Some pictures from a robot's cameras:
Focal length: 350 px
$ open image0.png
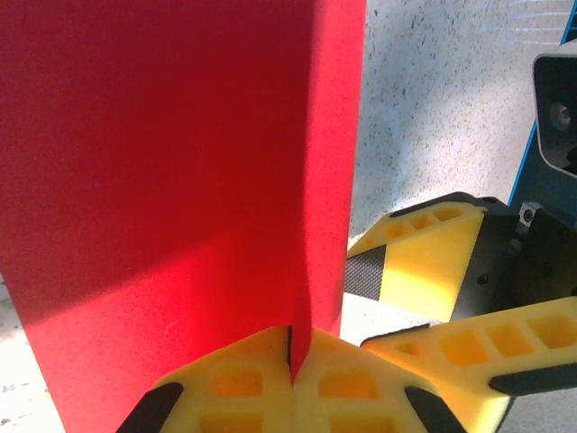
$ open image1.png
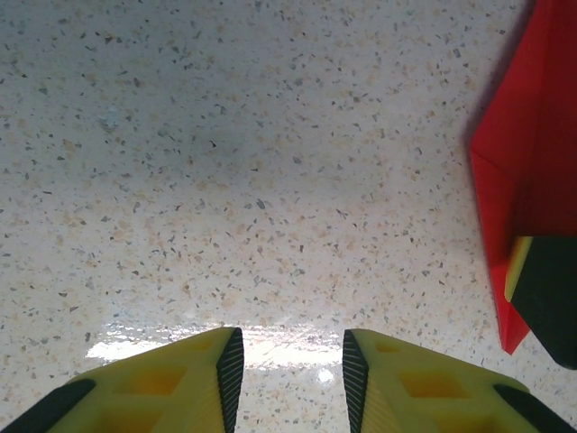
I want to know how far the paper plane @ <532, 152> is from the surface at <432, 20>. ~3.6 inches.
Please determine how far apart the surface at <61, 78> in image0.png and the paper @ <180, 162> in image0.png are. ~1.3 inches.
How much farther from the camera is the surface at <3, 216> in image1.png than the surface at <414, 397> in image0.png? 3.2 inches.
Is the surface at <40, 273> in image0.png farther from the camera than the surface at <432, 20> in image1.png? Nope.
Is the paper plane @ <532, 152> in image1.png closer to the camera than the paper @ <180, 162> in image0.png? Nope.
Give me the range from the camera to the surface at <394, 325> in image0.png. ~11.5 inches.
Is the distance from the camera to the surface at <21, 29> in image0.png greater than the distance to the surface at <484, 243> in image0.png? Nope.
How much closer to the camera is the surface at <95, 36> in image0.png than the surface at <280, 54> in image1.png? 3.2 inches.
